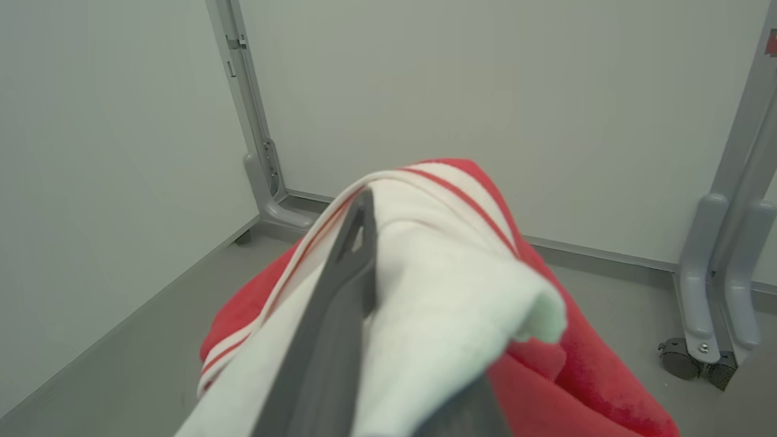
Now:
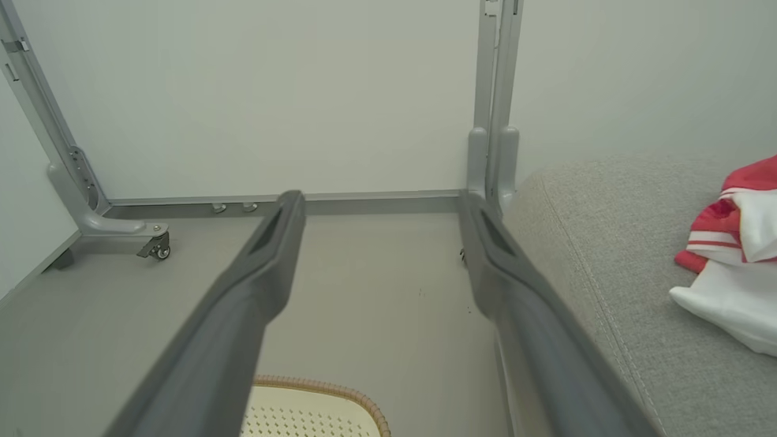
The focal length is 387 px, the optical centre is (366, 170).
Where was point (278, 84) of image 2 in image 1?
[467, 106]
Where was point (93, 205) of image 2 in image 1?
[273, 192]
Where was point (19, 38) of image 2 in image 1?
[240, 35]
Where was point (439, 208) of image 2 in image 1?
[634, 277]
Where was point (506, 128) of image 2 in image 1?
[759, 202]
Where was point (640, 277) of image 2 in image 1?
out of view
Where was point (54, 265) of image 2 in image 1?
[236, 241]
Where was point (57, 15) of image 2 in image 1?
[274, 20]
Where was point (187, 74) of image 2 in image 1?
[376, 86]
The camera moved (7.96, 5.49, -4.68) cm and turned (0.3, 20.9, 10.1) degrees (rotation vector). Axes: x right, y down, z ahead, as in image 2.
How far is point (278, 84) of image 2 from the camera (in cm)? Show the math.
Same point in image 1: (467, 106)
Lens distortion: small
Corrected for the turn = (467, 106) rotated by (-0.3, -20.9, -10.1) degrees = (312, 105)
Parallax in x = 312 - 278 = 34 px
Pixels from centre = 312 - 366 = -54 px
Depth = (focal length · move right - pixels from centre · move ahead) / parallax = (387 · 7.96 - (-54) · (-4.68)) / 34 = (3080.52 - 252.72) / 34 = 2827.8 / 34 = 83.2 cm
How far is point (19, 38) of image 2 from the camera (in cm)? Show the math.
Same point in image 1: (240, 35)
Lens distortion: too large to triangulate
Depth by eye ≈ 78.3 cm
